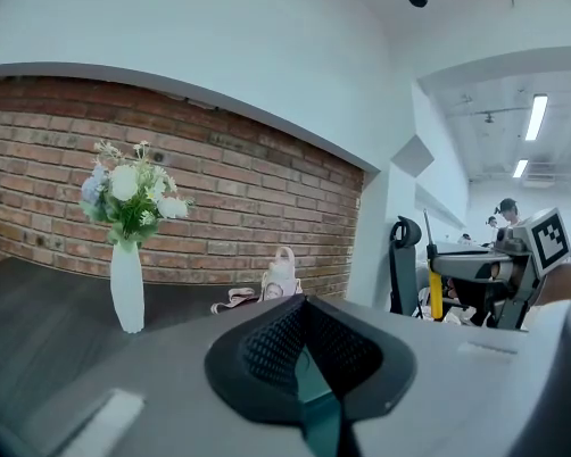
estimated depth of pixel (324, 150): 827 mm
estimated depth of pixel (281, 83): 520 mm
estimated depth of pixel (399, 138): 778 mm
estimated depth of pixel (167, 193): 281 mm
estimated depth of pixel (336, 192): 902 mm
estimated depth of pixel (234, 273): 691 mm
